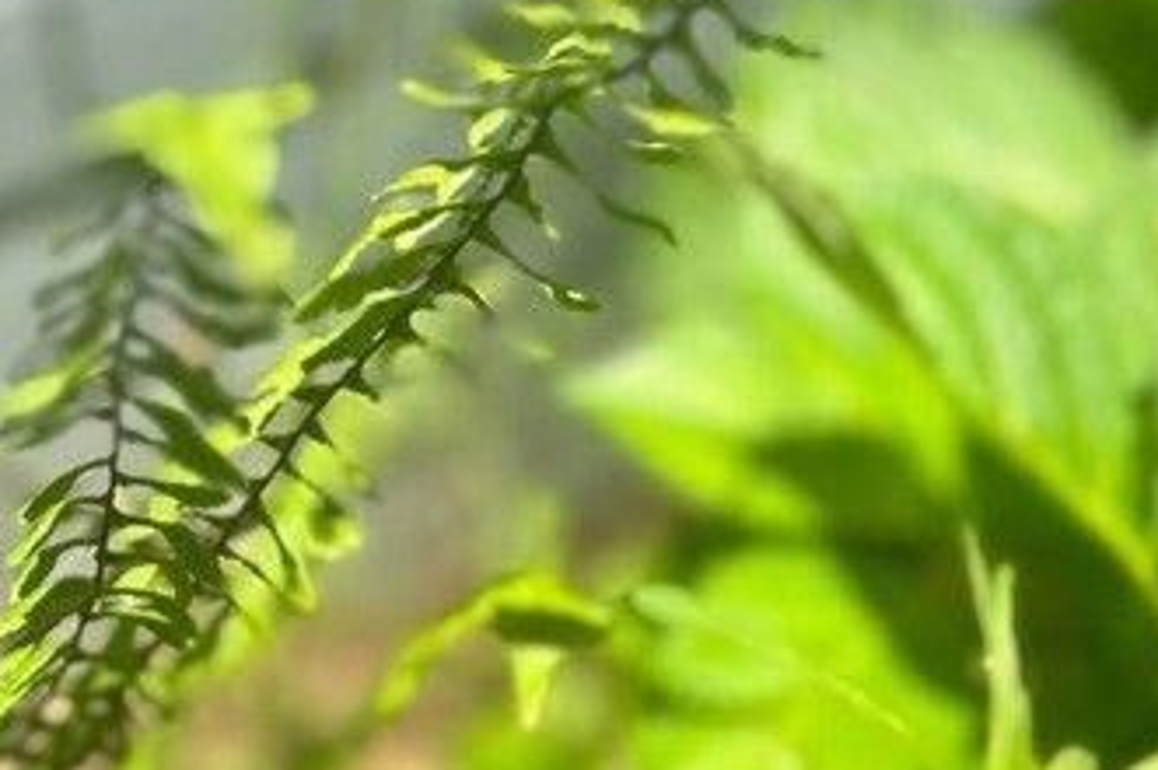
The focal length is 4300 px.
1. Checking: how far is the green leaf at column 932, row 103 from my camera right now? No need to be exact.
about 0.72 m
2. How far away does the spot at pixel column 879, row 390 sit from the point where this was shot? No need to be exact.
about 0.64 m
3. How far is the spot at pixel column 470, row 516 from me, looking through this camera? No need to be exact.
about 0.87 m
4. Answer this for the image: the spot at pixel column 893, row 484 closer to the camera than the spot at pixel column 330, row 33? (yes/no)
yes
